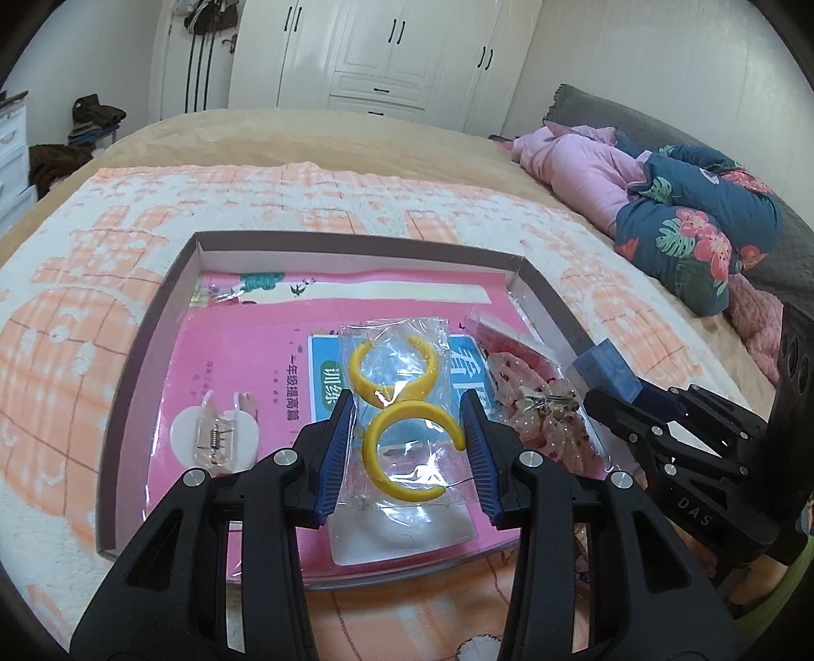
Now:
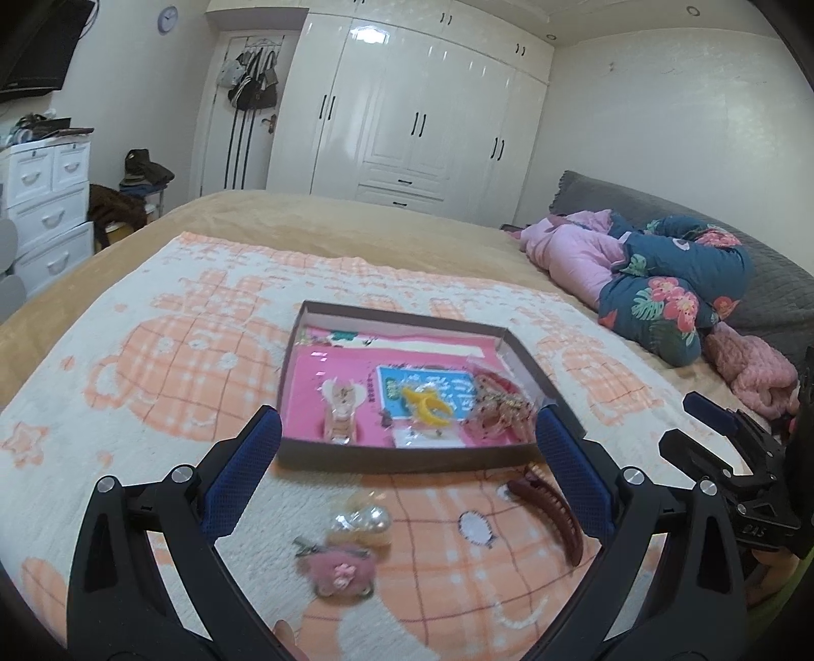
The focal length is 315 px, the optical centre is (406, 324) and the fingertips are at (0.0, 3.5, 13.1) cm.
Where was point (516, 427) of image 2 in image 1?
[570, 460]
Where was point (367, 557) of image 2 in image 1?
out of view
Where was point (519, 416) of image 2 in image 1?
[573, 436]
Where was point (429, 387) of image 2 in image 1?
[401, 372]
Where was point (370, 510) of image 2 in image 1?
out of view
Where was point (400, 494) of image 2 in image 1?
[347, 623]
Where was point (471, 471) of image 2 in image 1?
[481, 559]
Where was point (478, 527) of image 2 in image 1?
[487, 653]
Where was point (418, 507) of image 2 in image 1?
[381, 644]
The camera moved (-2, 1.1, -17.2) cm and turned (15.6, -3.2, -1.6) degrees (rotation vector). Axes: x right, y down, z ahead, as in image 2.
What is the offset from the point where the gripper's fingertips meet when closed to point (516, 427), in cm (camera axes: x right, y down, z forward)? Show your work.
Match in image 1: (570, 460)
Lens distortion: significant, but it mostly cancels in the depth
Without the rotation = (570, 460) rotated by (-15.6, 3.2, 1.6) degrees = (621, 593)
Parallax in y = 593 − 427 = 166 px
Pixels from centre = 593 − 324 = 269 px
Depth = (focal length × move down − pixels from centre × move ahead) / parallax = (315 × 1.1 − 269 × (-17.2)) / 166 = (346.5 − (-4626.8)) / 166 = 4973.3 / 166 = 30.0 cm
Right of the camera ≈ 11.4 cm
Down from the camera ≈ 10.8 cm
From the fingertips = (right, down, depth) − fingertips = (11.4, 10.8, 30.0) − (0.0, 3.5, 13.1) = (11.4, 7.3, 16.9) cm
Is that point where the fingertips would close? no
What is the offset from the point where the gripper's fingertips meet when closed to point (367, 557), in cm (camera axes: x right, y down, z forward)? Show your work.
Match in image 1: out of view, so can't triangulate
Estimated depth ≈ 14.6 cm
Right of the camera ≈ -2.3 cm
Down from the camera ≈ 13.7 cm
From the fingertips = (right, down, depth) − fingertips = (-2.3, 13.7, 14.6) − (0.0, 3.5, 13.1) = (-2.3, 10.2, 1.5) cm
Is that point where the fingertips would close? no
